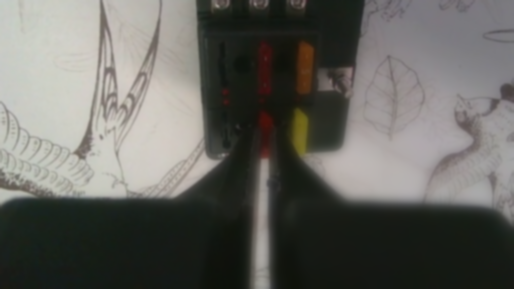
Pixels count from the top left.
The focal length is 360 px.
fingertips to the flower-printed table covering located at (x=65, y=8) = 0.09 m
